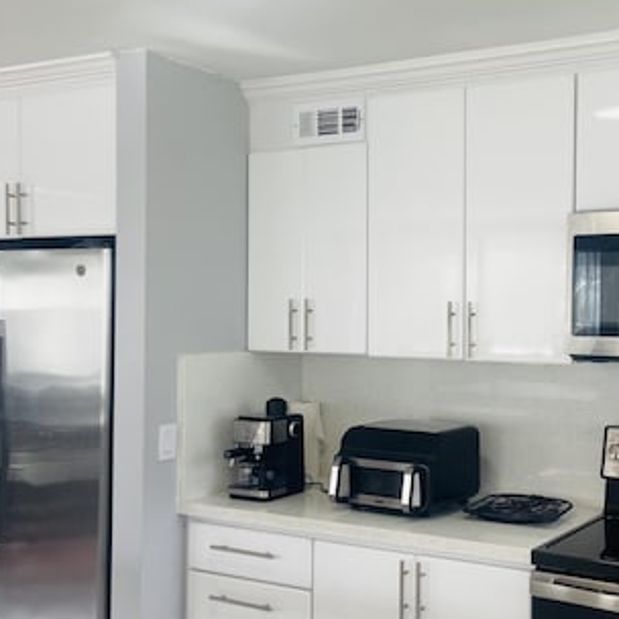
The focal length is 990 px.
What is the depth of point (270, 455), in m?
3.178
